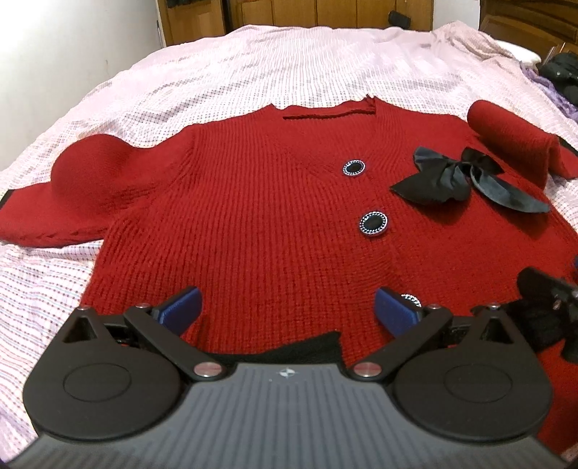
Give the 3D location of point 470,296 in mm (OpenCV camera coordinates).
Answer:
(119, 46, 144)

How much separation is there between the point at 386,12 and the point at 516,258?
9.005 ft

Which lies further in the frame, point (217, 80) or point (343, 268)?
point (217, 80)

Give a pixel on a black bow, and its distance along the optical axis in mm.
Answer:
(465, 174), 225 mm

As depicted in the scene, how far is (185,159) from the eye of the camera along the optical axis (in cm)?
26.2

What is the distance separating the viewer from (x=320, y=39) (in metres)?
0.767

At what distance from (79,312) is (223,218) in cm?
14.0

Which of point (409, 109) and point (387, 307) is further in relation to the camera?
point (409, 109)

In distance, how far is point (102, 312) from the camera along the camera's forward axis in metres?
0.129

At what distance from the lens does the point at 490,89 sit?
430 mm

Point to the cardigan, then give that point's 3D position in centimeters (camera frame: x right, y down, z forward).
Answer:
(253,217), at (-2.8, -0.7, 20.7)

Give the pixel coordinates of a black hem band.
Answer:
[300, 348]

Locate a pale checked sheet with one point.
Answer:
[253,72]

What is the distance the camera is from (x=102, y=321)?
0.078 m

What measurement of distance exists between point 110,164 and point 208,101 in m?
0.221

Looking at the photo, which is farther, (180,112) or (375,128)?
(180,112)

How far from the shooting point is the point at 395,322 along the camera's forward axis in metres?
0.109

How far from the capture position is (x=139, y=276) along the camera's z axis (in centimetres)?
15.7

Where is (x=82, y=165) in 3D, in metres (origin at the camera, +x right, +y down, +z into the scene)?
(-0.220, -0.065, 0.219)

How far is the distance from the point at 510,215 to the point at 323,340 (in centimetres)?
20.1

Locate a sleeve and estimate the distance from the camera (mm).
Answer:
(72,191), 214 mm

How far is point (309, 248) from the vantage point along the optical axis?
0.184 m
